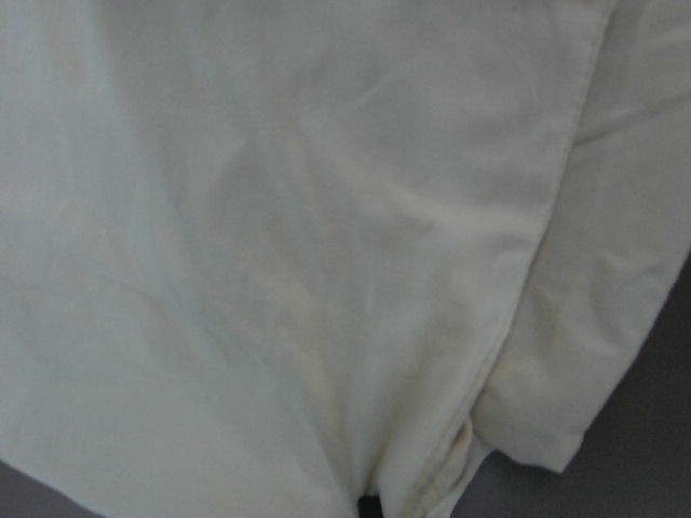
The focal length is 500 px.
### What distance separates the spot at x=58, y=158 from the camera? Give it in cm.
I'd estimate 19.5 cm.

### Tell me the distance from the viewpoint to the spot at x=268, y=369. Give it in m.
About 0.180 m.

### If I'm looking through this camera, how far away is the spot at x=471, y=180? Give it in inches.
The camera is 5.9 in from the spot at x=471, y=180.

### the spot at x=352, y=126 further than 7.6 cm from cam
yes

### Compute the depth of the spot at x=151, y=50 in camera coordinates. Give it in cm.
Approximately 17.3 cm.

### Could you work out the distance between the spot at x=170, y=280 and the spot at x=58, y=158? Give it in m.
Close to 0.067 m.

